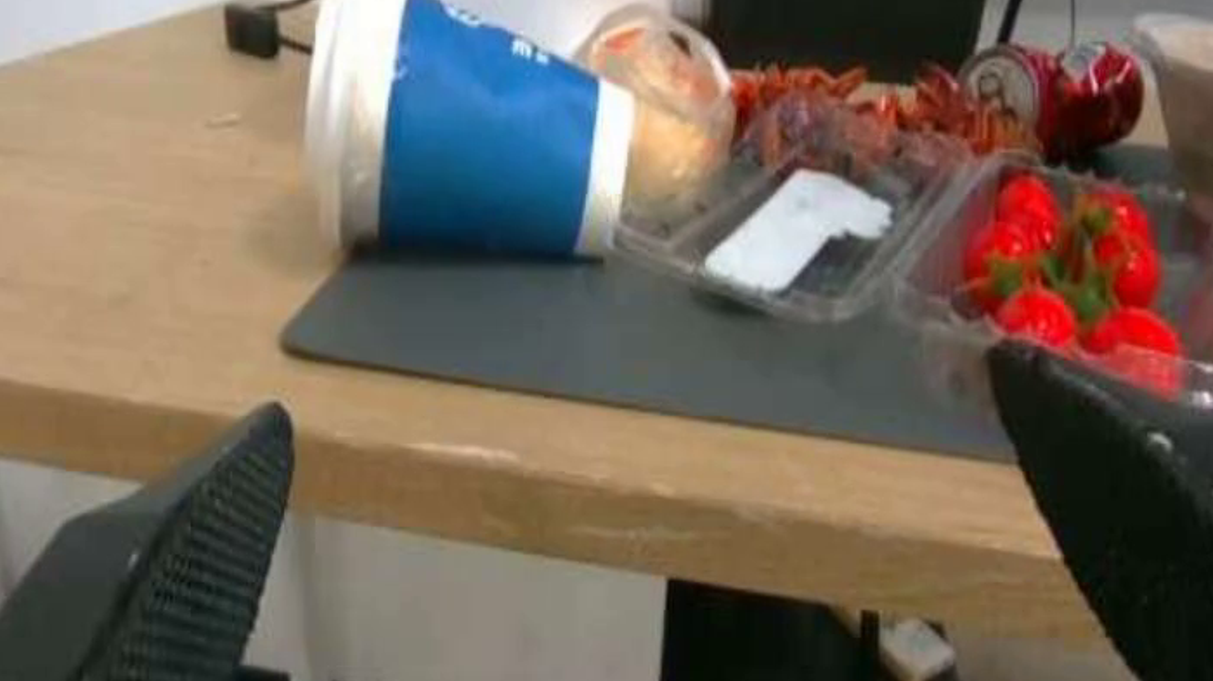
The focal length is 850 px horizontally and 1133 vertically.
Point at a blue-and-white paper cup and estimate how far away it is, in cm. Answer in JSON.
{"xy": [453, 134], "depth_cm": 30.6}
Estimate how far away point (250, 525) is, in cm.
10.6
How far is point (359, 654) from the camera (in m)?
1.088
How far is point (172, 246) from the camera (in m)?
0.334
